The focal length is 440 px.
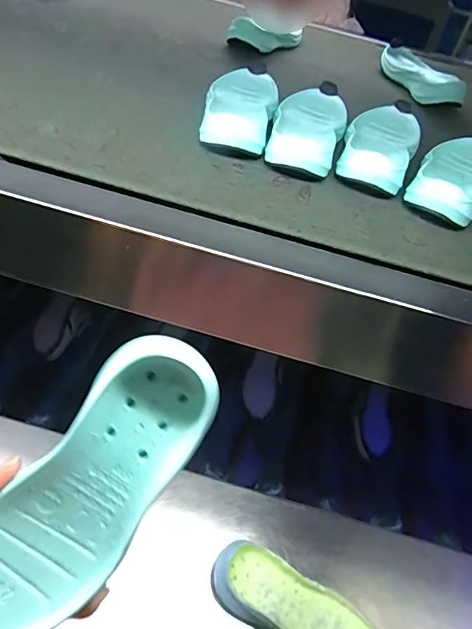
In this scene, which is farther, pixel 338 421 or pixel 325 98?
pixel 338 421

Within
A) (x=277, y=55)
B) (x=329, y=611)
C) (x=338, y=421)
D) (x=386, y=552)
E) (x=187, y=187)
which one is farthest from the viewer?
(x=338, y=421)

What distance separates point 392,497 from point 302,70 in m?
0.728

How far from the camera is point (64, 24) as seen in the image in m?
0.629

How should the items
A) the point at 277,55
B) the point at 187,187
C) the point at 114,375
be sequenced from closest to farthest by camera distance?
the point at 114,375 < the point at 187,187 < the point at 277,55

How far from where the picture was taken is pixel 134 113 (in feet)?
1.563

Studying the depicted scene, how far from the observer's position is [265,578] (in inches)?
21.63

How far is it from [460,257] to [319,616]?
0.451 metres

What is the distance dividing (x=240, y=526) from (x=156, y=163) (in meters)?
0.481

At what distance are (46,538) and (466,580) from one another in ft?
2.024

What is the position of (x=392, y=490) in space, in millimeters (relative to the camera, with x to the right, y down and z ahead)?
(273, 306, 774)

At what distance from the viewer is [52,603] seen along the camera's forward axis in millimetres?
251

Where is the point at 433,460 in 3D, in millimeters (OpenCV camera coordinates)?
(382, 283, 858)

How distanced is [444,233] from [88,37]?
1.784 feet

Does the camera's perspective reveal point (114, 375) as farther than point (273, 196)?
No

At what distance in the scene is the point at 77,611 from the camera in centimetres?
25.0

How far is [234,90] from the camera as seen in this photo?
1.760 feet

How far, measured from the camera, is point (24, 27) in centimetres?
61.5

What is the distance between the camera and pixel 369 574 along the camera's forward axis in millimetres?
603

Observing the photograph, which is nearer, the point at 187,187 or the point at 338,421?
the point at 187,187

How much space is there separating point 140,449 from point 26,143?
12.07 inches

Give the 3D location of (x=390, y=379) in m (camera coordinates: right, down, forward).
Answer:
(0.278, 0.117, 0.800)

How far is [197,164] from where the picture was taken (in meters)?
0.436
